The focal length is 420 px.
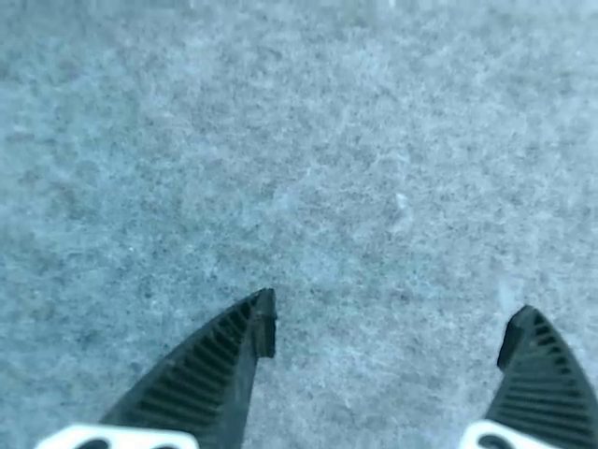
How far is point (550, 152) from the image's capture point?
14.3 cm

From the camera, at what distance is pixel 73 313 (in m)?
0.123

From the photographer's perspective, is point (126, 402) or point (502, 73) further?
point (502, 73)

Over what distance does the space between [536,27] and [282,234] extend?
0.116m

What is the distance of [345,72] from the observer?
138mm

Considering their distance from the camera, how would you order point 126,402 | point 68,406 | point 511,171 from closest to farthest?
point 126,402 < point 68,406 < point 511,171

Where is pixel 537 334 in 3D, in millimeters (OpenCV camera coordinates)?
(56, 27, 104)

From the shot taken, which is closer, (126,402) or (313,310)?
(126,402)

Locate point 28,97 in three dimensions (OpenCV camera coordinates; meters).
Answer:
(-0.085, -0.039, 0.128)

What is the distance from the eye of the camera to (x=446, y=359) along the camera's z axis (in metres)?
0.134

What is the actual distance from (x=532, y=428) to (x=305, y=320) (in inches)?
2.64

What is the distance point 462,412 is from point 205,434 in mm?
89

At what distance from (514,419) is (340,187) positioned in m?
0.078

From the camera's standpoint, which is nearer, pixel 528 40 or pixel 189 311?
pixel 189 311

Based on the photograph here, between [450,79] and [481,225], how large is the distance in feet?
0.164

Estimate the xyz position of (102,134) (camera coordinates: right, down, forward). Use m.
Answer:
(-0.063, -0.028, 0.128)

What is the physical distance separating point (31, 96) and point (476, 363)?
16.1 centimetres

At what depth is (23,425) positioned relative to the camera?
0.389 ft

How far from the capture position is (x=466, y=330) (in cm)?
13.5

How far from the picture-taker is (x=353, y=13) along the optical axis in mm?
141

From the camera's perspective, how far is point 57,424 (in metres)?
0.120

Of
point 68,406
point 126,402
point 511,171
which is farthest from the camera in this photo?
point 511,171

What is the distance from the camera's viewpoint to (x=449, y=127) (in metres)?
0.140
